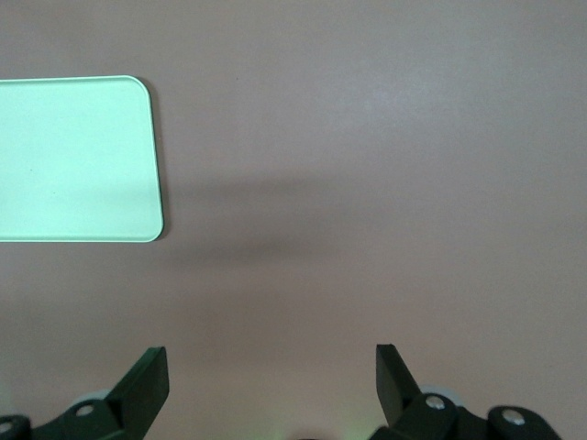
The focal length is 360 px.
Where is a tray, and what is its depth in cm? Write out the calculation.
Position in the image: (80, 179)
Opposite edges: (81, 78), (81, 240)
Size in pixels = 240 − 78 = 162 px
Actual size ≈ 26.8 cm
Distance = focal length × actual size ÷ size in pixels = 360 × 26.8 ÷ 162 = 59.6 cm
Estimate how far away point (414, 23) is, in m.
0.49
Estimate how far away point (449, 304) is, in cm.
58.4
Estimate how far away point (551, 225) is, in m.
0.54
